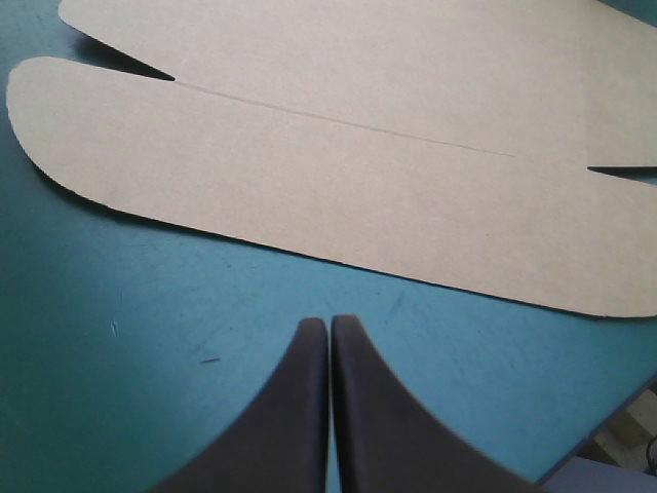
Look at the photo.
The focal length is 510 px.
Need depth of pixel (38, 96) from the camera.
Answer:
Its depth is about 32.9 cm.
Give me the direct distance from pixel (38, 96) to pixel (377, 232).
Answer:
Just about 23.4 cm.
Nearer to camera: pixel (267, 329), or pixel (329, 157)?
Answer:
The nearer one is pixel (267, 329).
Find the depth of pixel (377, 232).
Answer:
It's 30.4 cm away.
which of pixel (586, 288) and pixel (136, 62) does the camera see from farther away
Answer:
The more distant is pixel (136, 62).
